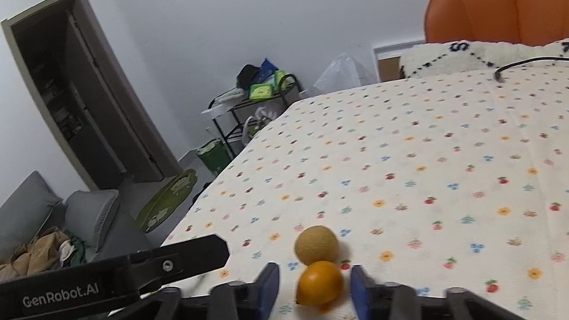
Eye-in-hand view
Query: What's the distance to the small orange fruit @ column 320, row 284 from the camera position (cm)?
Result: It's roughly 16.0 centimetres from the lens.
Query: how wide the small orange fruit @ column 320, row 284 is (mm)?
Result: roughly 25 millimetres
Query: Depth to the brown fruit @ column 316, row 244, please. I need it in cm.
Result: 18.3 centimetres from the camera.
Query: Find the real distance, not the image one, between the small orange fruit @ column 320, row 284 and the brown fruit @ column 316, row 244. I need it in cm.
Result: About 3.0 centimetres apart.
